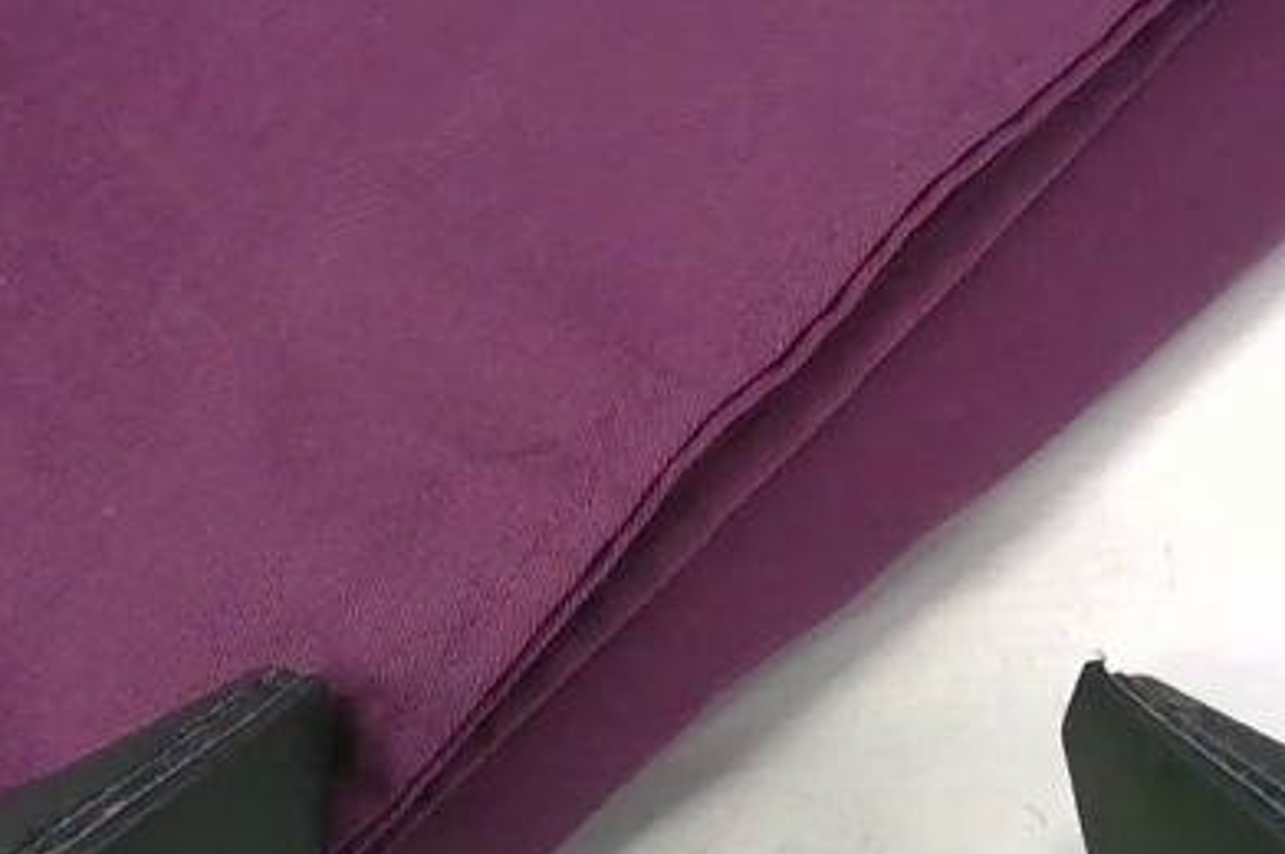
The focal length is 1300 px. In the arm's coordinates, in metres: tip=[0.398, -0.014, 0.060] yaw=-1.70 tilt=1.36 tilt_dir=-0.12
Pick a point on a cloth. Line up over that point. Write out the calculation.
Cloth: at (307, 238)
Where the gripper would land: (691, 810)
Offset right in the image ≈ -0.053 m
Offset up in the image ≈ 0.070 m
Image right, in the arm's axes = (cos(yaw), sin(yaw)) = (cos(-1.70), sin(-1.70)) = (-0.129, -0.992)
Image up, in the arm's axes = (-sin(yaw), cos(yaw)) = (0.992, -0.129)
Move = offset right * image right + offset up * image up = -0.053 * (-0.129, -0.992) + 0.070 * (0.992, -0.129) = (0.076, 0.044) m
Target = tip + move = (0.398, -0.014) + (0.076, 0.044) = (0.474, 0.030) m
Distance to move = sqrt(0.076^2 + 0.044^2) = 0.088 m
Lined up before the move (within 0.02 m)? 0.088 >= 0.02, so no
